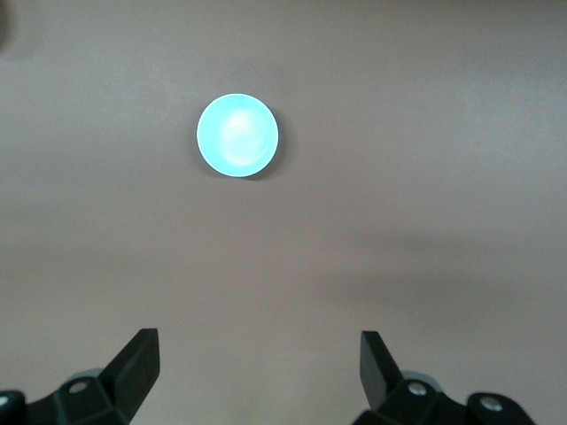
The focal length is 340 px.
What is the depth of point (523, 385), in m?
0.599
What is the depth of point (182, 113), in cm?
53.4
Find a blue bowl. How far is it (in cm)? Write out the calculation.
Position in the image: (237, 135)
Endpoints: (237, 94), (237, 177)
Span in the image = 177 - 94 = 83 px
Physical span ≈ 12.2 cm
Distance = focal length * physical span / span in the image = 340 * 12.2 / 83 = 50.0 cm
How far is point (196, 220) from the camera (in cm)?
56.1
